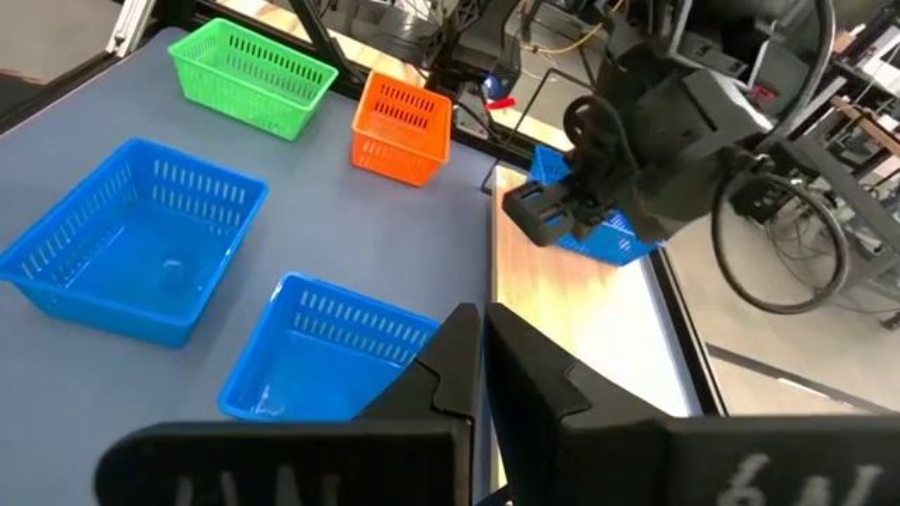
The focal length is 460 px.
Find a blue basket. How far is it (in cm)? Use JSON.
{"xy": [117, 264], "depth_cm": 34.6}
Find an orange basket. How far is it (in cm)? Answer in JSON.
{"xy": [401, 121], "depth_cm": 63.3}
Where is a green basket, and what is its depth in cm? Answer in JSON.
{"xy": [270, 96], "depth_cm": 47.5}
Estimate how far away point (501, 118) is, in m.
0.731
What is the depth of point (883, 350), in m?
2.594
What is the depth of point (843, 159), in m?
3.186
